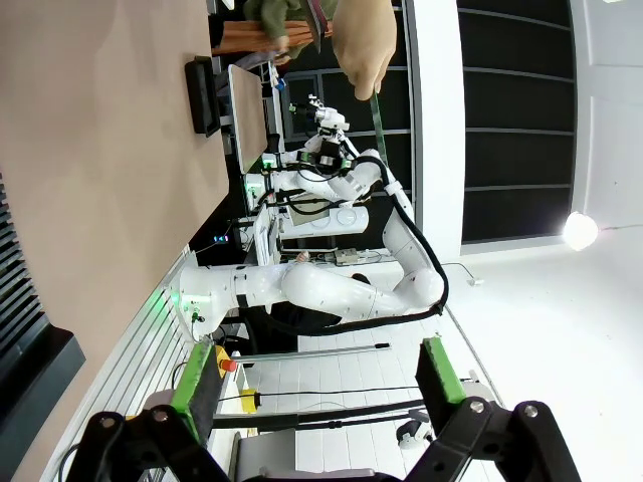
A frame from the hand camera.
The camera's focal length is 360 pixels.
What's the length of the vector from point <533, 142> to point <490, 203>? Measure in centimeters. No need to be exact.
About 117 cm.
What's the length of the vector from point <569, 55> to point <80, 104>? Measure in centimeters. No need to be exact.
About 609 cm.
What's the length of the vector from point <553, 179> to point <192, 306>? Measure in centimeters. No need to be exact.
About 569 cm.
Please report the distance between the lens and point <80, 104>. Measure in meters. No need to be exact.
About 0.33 m.
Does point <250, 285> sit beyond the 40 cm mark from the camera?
Yes.
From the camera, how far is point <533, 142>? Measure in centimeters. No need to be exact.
About 460 cm.
